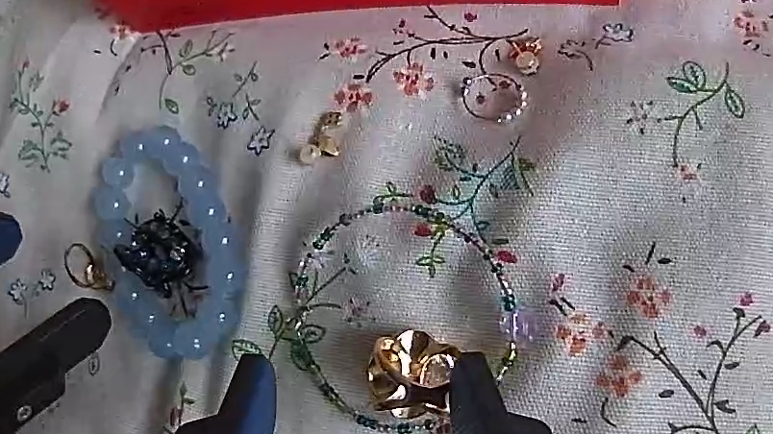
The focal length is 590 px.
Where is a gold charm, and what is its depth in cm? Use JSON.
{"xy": [409, 368], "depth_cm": 14.8}
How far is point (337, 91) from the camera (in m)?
0.176
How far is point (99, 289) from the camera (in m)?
0.190
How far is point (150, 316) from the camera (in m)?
0.180
